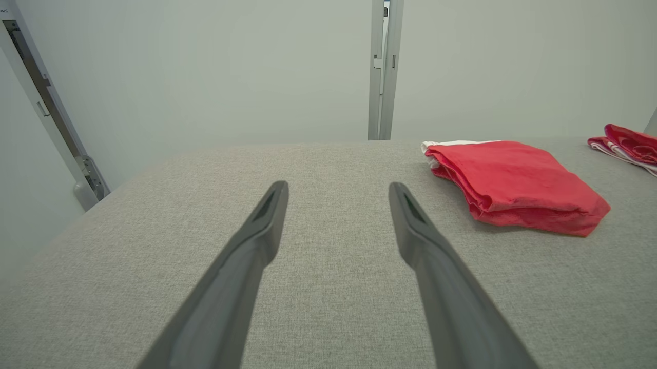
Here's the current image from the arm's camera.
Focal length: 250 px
The surface at 479,217 lies at roughly 26 centimeters from the camera.
Measured in 3D, the distance from the surface at 341,219 to the surface at 488,53 is 74 centimeters.
The estimated depth of the surface at 550,175 from the camera is 28 centimeters.
From the viewpoint of this photo, the surface at 119,166 is 89 centimeters away.
The camera sees the surface at 305,49 at a depth of 71 centimeters.
Seen from the camera, the surface at 341,219 lies at a depth of 29 centimeters.
Measured point to point, the surface at 305,49 and the surface at 479,217 are 65 centimeters apart.
